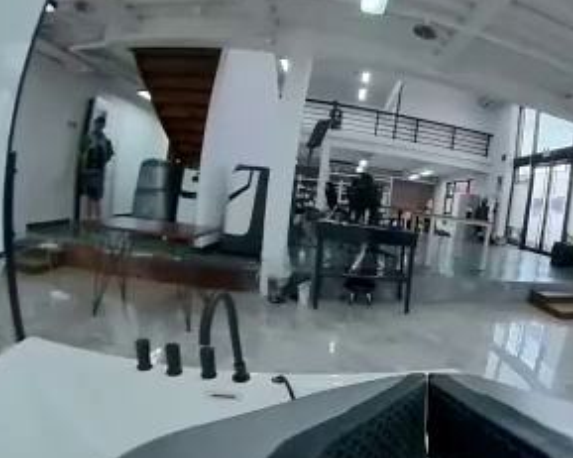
Depth-wise, of the black faucet seen at (234,340) and pixel (399,24), the nearer is the black faucet seen at (234,340).
The depth of pixel (181,42) minus the depth of pixel (338,234) comes out to 0.50 meters.
The camera depth at pixel (316,274) is 3.04 meters.
Measured from the camera, pixel (379,310) is 3.00 meters away.
